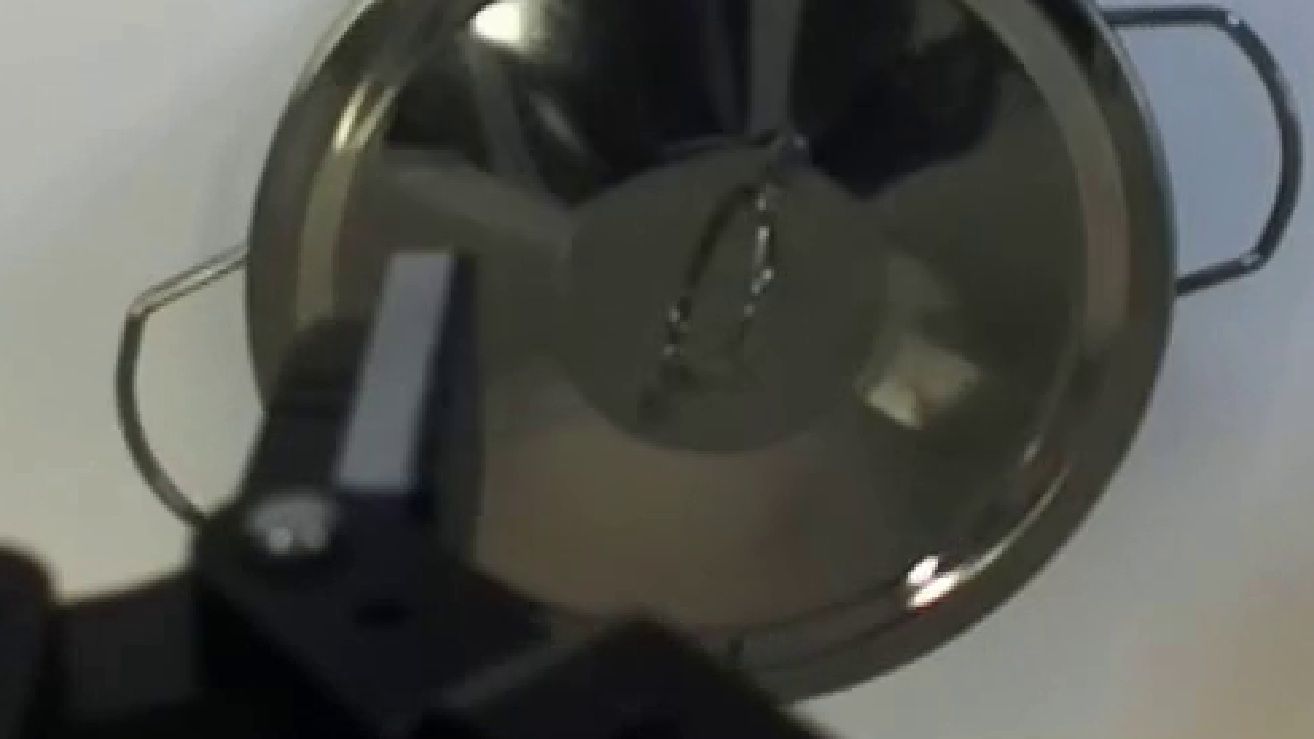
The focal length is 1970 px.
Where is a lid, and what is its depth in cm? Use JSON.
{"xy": [584, 71], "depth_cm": 21.9}
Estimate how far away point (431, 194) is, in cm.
22.2
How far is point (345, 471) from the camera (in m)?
0.125
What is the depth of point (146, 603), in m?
0.117
